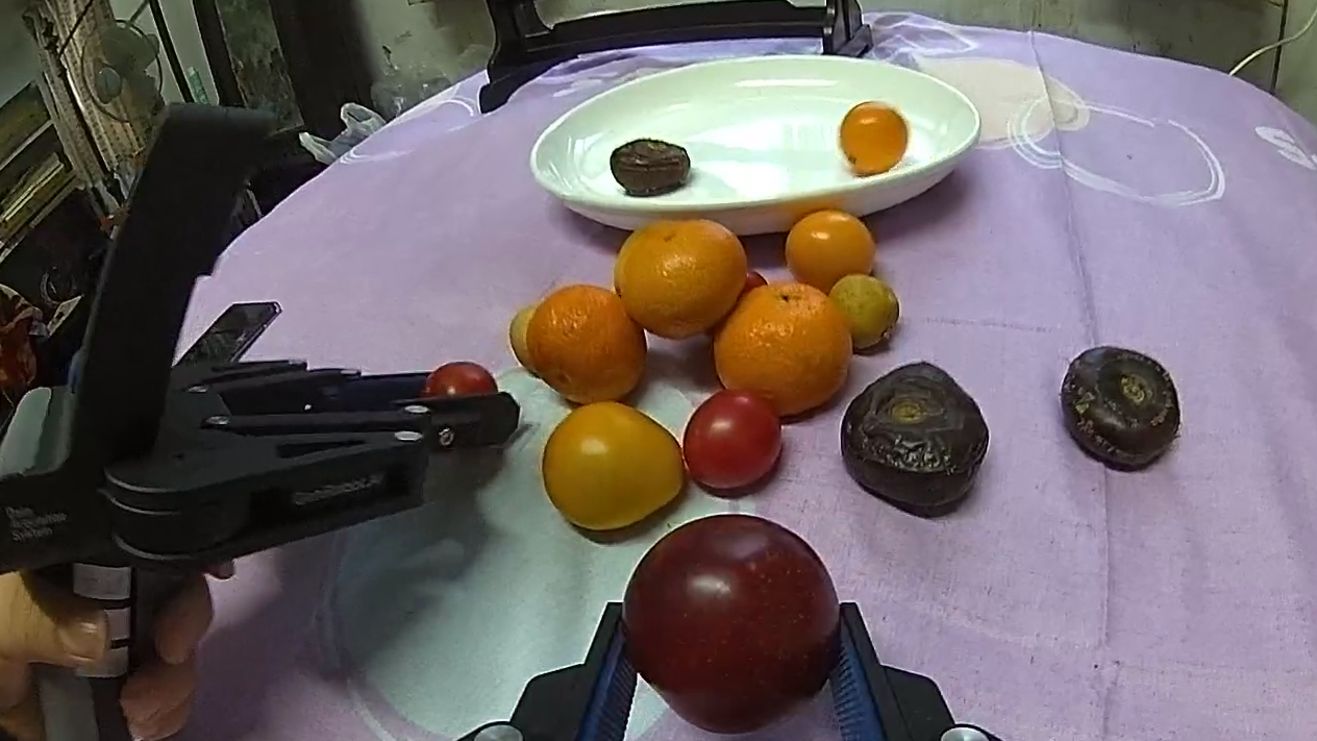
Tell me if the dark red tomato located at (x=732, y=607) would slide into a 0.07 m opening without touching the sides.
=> Yes.
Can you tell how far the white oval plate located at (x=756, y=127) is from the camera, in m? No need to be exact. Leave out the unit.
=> 0.38
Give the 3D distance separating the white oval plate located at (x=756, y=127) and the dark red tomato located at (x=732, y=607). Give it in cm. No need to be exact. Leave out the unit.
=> 37
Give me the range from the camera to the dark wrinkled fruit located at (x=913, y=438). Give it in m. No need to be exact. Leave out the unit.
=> 0.18
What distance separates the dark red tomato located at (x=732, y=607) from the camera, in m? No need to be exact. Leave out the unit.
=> 0.10
